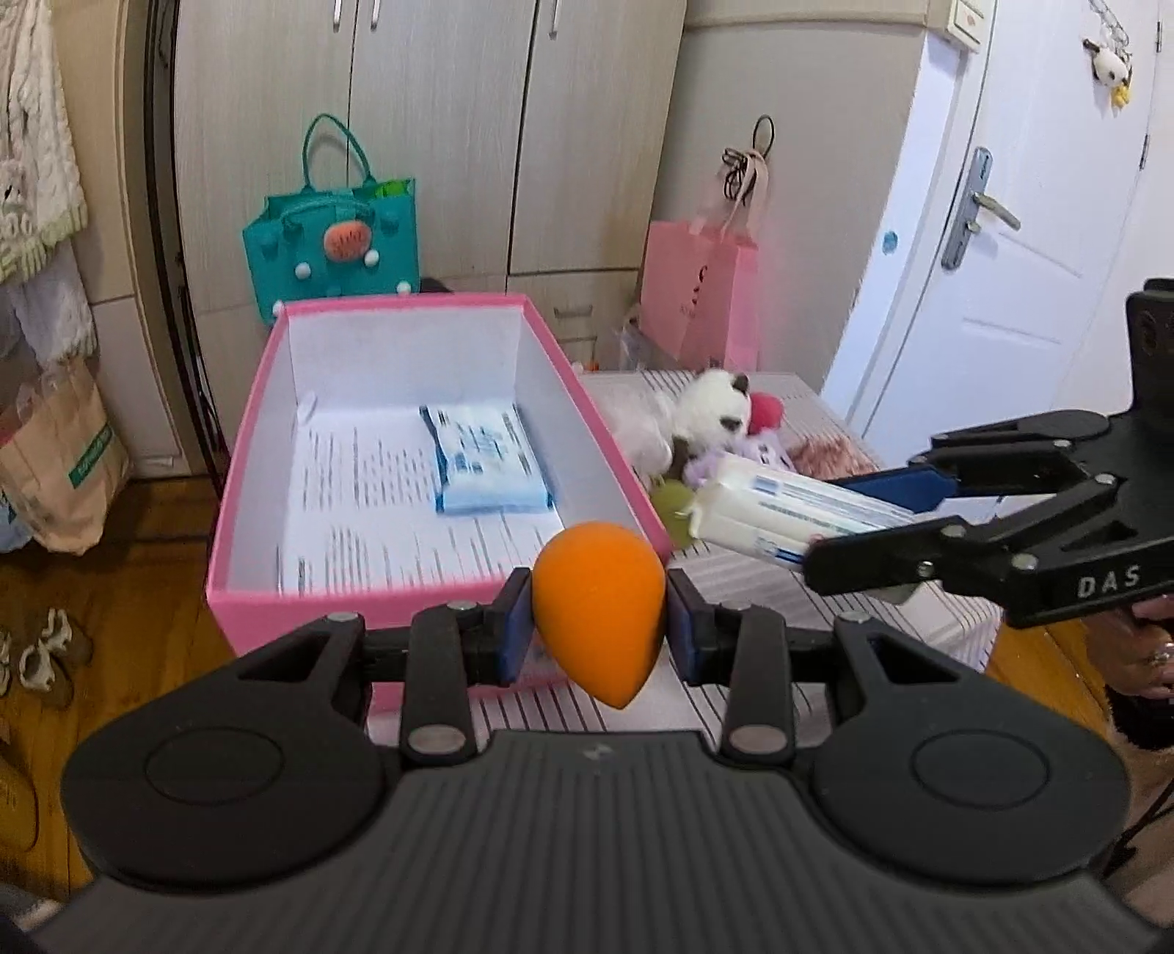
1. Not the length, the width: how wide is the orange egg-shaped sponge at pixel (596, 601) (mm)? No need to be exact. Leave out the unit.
33
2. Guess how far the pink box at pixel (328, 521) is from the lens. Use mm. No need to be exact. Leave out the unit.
353
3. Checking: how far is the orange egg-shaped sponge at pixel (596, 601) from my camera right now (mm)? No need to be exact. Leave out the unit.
131
